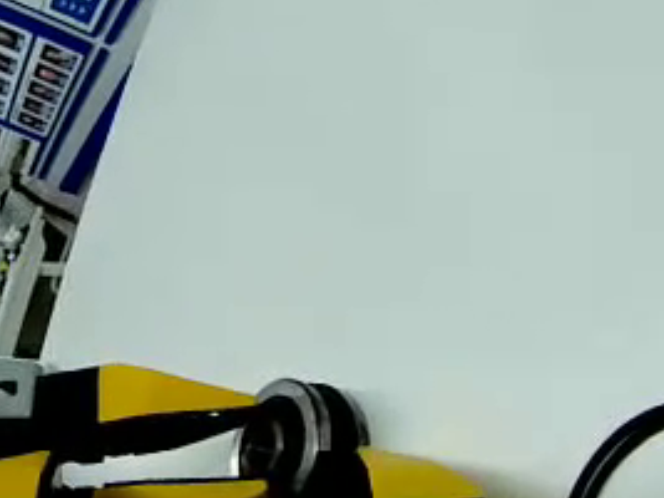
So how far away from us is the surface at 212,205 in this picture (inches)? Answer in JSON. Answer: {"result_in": 11.8}
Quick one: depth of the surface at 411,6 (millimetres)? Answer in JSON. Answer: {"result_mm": 198}
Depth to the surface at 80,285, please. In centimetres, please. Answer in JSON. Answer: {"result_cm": 55.8}
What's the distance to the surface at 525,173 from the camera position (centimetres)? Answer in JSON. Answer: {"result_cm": 13.0}
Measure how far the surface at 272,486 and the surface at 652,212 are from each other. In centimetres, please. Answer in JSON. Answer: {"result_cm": 11.4}
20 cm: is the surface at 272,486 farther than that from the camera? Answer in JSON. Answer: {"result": false}
